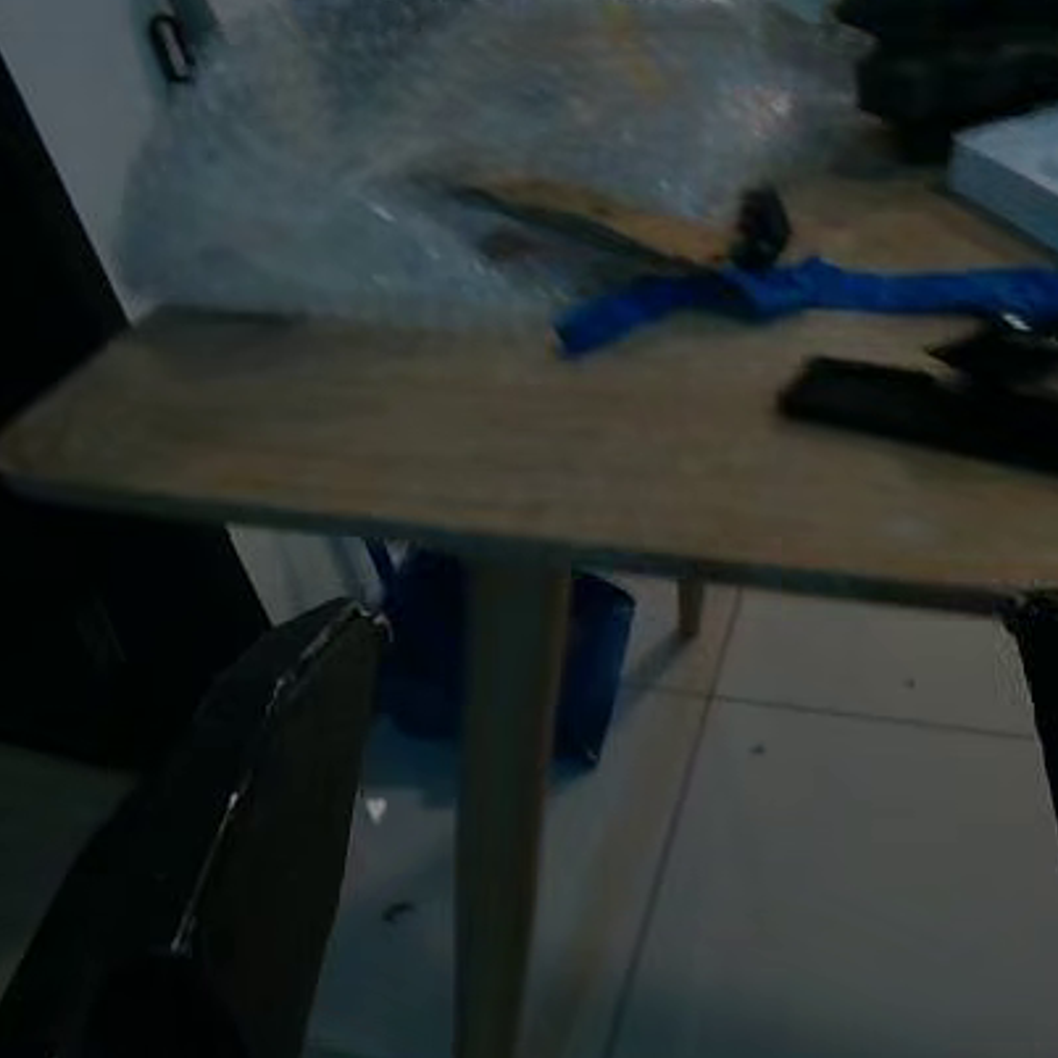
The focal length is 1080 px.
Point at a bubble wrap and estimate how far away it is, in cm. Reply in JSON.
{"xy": [604, 61], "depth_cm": 41.2}
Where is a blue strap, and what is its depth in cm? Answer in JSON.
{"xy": [1030, 296], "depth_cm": 34.3}
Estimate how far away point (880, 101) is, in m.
0.429
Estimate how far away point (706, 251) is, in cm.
38.8
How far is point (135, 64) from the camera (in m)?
0.844
